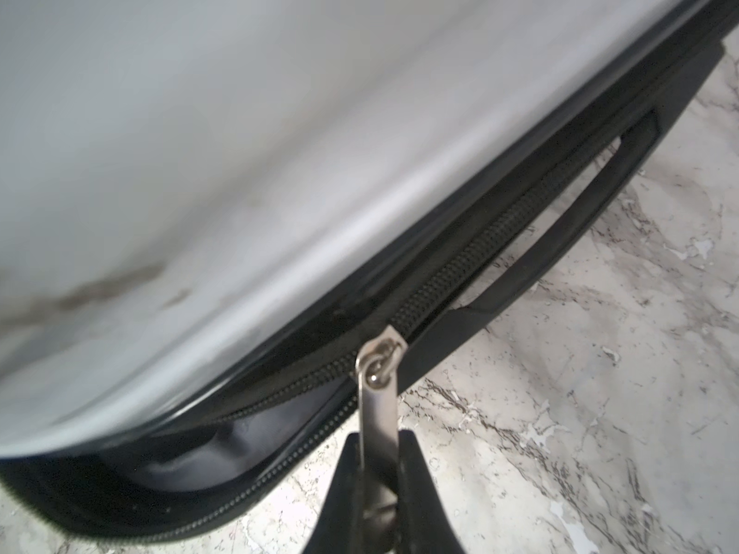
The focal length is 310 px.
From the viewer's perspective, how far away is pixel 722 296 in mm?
194

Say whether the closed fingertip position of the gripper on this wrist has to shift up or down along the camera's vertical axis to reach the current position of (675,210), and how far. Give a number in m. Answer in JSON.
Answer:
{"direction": "up", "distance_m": 0.092}

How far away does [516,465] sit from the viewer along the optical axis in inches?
7.50

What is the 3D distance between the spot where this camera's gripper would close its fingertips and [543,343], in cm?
15.3

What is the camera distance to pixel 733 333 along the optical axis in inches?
7.50

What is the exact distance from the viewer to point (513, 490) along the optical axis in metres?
0.188

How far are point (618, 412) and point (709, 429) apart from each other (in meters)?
0.051

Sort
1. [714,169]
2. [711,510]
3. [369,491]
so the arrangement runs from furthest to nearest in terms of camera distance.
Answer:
1. [714,169]
2. [711,510]
3. [369,491]

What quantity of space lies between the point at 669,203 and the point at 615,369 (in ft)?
0.366

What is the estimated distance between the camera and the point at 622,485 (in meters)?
0.183

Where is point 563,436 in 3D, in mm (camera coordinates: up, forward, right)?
(-91, 191, 119)

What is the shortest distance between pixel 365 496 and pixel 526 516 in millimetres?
166

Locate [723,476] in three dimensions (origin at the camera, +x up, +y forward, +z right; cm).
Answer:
(-10.8, 17.9, 20.6)

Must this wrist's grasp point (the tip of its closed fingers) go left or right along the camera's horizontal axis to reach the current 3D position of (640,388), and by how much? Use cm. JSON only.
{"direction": "right", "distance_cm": 16.6}

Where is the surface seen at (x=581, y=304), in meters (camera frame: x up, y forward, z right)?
(-0.016, 0.202, 0.138)

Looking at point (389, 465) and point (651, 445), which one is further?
point (651, 445)

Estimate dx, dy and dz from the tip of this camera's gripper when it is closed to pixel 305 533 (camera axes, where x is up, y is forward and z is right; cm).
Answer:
(-10.0, 10.0, -4.1)

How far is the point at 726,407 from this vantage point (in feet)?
0.605

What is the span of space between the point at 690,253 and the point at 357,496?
25.6 cm

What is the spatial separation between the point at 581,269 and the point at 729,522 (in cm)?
15.2

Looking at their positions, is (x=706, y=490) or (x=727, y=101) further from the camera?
(x=727, y=101)

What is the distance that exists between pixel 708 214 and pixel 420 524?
0.885 ft

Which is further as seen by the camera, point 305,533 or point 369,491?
point 305,533

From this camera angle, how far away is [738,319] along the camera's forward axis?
19.1 cm

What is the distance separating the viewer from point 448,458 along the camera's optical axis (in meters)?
0.195

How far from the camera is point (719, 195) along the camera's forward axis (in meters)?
0.204

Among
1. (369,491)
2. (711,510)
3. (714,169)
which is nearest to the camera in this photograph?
(369,491)
